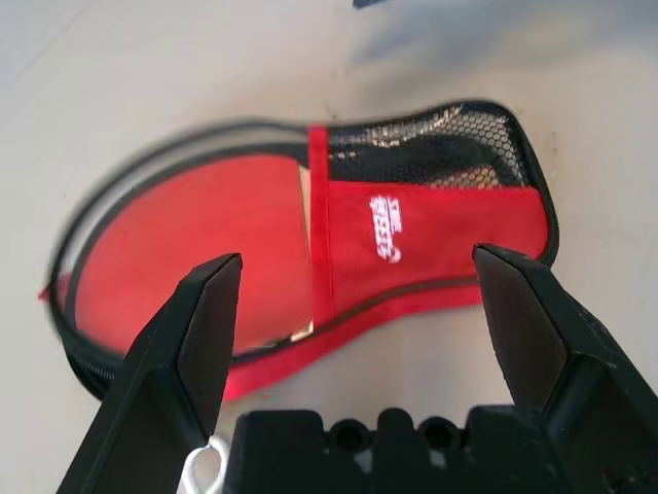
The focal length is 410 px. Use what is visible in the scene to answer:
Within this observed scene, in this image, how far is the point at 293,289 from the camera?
0.744 ft

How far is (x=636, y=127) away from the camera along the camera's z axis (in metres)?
0.259

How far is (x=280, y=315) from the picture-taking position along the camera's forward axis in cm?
22.0

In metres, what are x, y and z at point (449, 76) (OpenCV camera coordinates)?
(0.093, -0.132, 0.312)

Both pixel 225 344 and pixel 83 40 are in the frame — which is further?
pixel 83 40

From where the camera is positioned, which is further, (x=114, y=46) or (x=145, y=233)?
(x=114, y=46)

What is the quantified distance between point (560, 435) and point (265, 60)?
1.191ft

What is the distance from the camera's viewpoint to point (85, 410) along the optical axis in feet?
0.720

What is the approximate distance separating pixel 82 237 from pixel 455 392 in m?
0.264

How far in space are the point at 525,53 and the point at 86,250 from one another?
0.353m

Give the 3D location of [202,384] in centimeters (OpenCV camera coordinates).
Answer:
(-2.7, 3.0, 8.8)

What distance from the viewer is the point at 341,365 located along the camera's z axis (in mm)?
208

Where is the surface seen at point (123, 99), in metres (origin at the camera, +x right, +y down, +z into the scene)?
(-0.185, -0.135, 0.368)

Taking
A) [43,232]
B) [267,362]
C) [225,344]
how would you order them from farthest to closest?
[43,232] > [267,362] > [225,344]

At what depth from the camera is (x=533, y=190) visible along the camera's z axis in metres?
0.224

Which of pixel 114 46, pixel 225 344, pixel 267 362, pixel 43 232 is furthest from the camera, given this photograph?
pixel 114 46

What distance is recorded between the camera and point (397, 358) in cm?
20.6

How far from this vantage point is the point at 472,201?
0.230m

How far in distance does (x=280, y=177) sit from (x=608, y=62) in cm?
25.1

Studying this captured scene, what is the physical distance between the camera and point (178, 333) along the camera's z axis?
8.3cm

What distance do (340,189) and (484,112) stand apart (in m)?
0.107

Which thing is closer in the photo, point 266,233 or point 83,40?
point 266,233

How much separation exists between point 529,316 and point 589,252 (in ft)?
0.538
